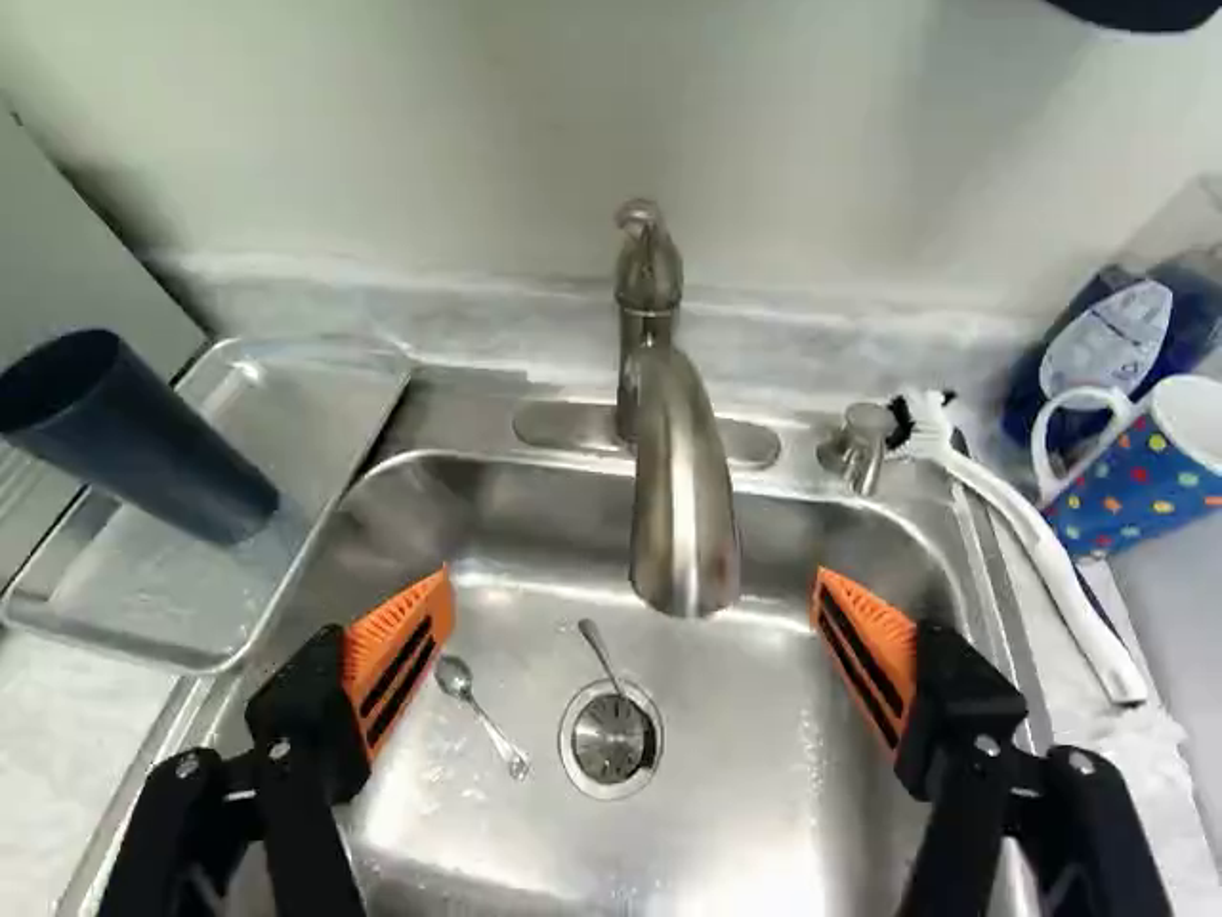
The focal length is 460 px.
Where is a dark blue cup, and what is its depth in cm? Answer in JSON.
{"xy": [146, 436], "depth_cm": 29.7}
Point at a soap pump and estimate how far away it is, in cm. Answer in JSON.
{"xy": [865, 444], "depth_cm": 38.4}
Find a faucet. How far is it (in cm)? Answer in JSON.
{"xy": [682, 488], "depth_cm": 18.8}
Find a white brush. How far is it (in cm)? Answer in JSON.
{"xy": [1032, 543], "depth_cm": 37.0}
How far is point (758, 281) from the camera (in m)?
0.418
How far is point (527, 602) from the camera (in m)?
0.573
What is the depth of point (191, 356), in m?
0.477
